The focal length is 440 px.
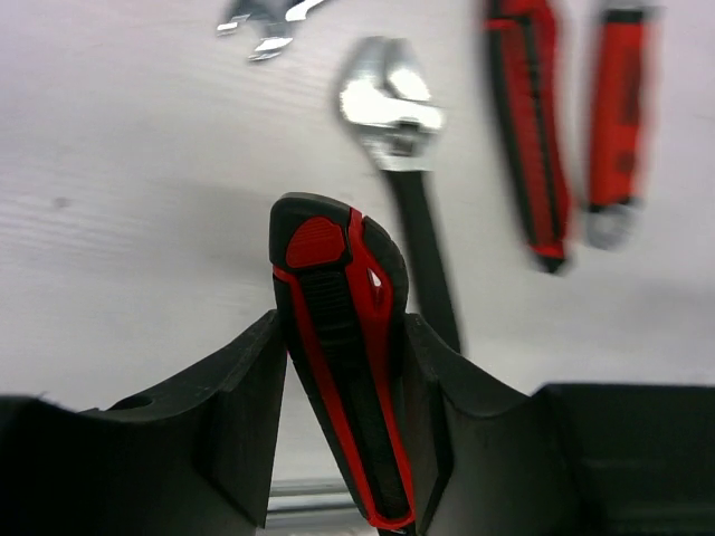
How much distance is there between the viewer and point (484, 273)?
26.0 cm

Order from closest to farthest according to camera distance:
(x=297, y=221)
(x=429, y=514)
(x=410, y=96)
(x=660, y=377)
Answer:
(x=429, y=514) → (x=297, y=221) → (x=410, y=96) → (x=660, y=377)

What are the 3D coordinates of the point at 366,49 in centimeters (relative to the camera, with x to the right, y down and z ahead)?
(0.3, -10.2, 19.7)

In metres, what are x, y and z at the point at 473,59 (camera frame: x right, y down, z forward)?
(0.056, -0.106, 0.215)

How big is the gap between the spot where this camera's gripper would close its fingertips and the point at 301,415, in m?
0.124

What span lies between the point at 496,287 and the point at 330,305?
0.166 metres

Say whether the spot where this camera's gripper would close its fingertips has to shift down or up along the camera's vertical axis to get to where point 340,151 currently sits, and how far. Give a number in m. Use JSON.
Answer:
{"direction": "up", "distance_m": 0.075}

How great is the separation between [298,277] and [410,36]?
0.466 ft

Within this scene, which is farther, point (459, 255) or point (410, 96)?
point (459, 255)

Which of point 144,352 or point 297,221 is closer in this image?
point 297,221

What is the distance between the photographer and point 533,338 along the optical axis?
0.955ft

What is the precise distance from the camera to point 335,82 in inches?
7.74

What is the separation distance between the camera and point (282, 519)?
270 mm

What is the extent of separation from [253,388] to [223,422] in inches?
0.80

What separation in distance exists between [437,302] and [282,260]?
0.140 metres

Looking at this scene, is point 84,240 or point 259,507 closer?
point 259,507

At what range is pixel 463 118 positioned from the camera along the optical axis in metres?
0.224

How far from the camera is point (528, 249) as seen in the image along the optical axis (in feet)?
0.870

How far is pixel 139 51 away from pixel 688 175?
0.331m

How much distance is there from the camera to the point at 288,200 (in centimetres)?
11.8

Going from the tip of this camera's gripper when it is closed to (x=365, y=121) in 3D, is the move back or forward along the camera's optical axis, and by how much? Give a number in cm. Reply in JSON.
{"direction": "forward", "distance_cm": 4.8}

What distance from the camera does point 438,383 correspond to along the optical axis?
8.4cm

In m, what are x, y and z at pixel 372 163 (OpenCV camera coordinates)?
(0.006, -0.054, 0.214)

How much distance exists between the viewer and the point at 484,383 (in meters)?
0.085

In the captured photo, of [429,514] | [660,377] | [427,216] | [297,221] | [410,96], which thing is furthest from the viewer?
[660,377]

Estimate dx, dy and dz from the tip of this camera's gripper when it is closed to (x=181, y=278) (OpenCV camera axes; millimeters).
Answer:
(-78, -14, 54)

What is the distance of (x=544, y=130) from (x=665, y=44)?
104 mm
